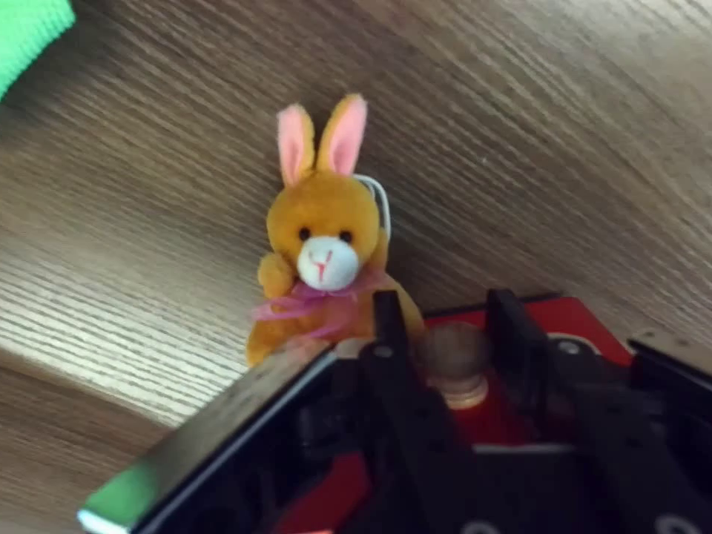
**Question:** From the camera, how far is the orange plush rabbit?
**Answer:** 167mm.

